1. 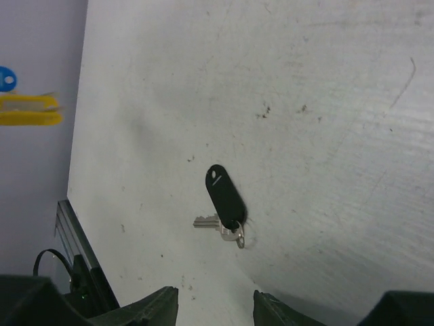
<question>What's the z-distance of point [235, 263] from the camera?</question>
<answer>Around 16.8 cm.</answer>
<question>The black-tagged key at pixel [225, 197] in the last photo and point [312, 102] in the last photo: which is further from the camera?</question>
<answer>Farther: the black-tagged key at pixel [225, 197] in the last photo</answer>
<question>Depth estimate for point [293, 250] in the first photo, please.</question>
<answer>The depth is 13.6 cm.</answer>
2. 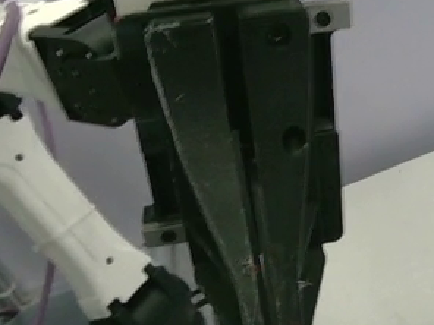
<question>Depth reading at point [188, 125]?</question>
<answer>Roughly 17.0 cm from the viewpoint.</answer>
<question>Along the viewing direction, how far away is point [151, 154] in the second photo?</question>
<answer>The camera is 20.4 cm from point [151, 154] in the second photo.</answer>
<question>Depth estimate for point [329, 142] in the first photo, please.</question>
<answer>Roughly 12.1 cm from the viewpoint.</answer>
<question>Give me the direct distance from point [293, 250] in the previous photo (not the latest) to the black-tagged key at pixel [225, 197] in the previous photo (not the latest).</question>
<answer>That's roughly 5.3 cm.</answer>
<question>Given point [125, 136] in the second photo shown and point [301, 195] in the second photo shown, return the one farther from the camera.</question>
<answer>The farther one is point [125, 136] in the second photo shown.</answer>
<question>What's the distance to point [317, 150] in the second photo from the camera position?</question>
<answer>About 19.9 cm.</answer>
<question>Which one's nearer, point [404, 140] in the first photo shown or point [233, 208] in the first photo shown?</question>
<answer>That's point [404, 140] in the first photo shown.</answer>
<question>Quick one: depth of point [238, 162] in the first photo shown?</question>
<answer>It's roughly 16.7 cm from the lens.</answer>
